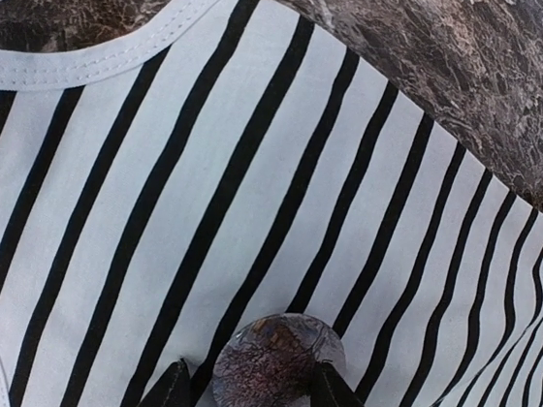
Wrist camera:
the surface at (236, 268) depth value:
9cm
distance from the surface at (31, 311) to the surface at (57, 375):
2cm
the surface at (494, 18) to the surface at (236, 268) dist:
17cm
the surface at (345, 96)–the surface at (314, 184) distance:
3cm
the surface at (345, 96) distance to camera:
10cm
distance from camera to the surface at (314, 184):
10cm
